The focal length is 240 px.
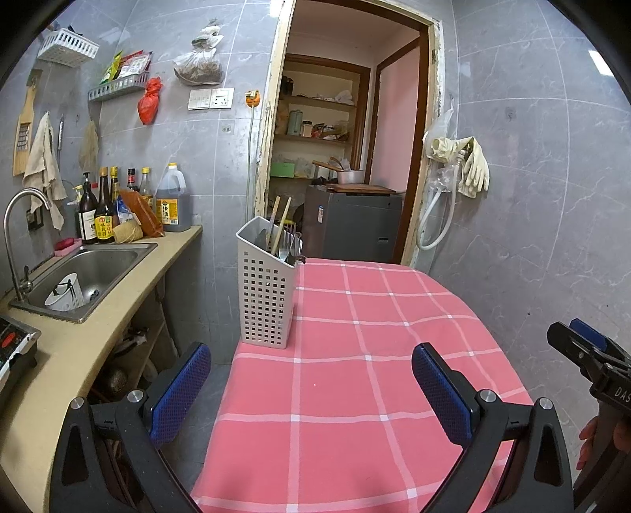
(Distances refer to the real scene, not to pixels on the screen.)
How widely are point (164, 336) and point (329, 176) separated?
180.5 cm

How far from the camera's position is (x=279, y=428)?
222 millimetres

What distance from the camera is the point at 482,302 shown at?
77.7cm

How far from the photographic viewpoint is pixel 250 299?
1.041 feet

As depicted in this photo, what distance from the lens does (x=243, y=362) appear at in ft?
1.041

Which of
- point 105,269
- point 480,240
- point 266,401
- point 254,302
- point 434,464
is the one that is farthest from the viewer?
point 480,240

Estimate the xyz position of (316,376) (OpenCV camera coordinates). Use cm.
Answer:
(0.5, 13.4, 30.3)

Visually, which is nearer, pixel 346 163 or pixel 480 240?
pixel 480 240

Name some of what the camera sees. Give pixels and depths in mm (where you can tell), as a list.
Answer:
- white perforated utensil holder (266, 284): 306 mm
- doorway (343, 158)
- pink checked tablecloth (355, 375): 308 mm
- steel sink (85, 276)

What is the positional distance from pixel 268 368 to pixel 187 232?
661mm

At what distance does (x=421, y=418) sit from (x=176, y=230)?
0.878 metres

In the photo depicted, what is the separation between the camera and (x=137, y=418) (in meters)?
0.052

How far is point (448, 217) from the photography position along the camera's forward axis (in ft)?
2.999

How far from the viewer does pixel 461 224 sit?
35.23 inches

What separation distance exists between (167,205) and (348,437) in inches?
33.78

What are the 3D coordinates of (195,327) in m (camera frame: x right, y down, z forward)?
(-0.560, 0.252, 1.058)

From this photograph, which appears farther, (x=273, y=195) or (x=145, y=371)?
(x=273, y=195)

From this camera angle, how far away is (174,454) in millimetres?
657
